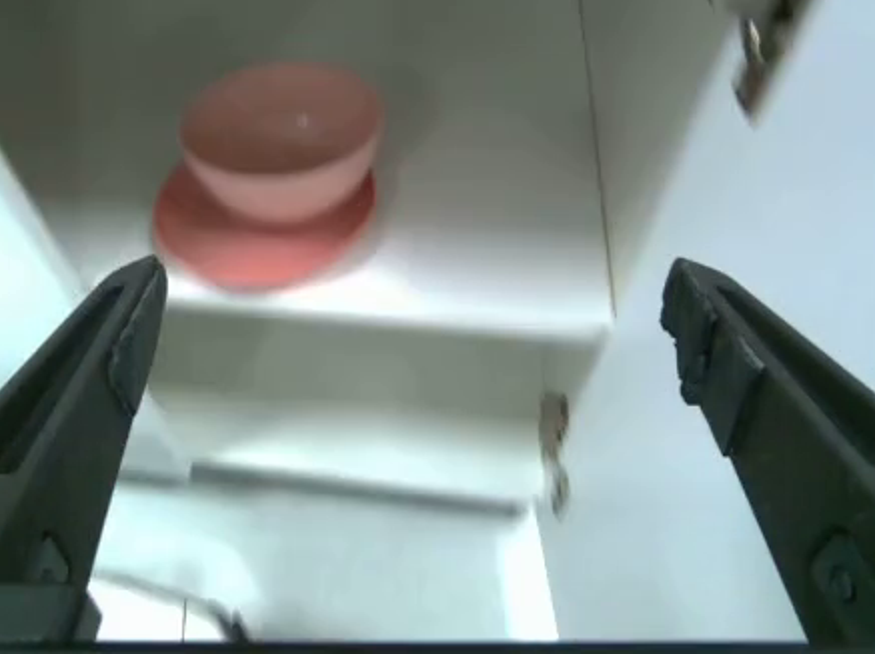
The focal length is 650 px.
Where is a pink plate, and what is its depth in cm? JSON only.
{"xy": [245, 255], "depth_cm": 45.2}
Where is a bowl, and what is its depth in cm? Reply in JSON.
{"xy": [281, 127], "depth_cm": 49.8}
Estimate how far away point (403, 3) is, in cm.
61.8
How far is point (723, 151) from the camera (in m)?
0.273
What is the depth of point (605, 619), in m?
0.444
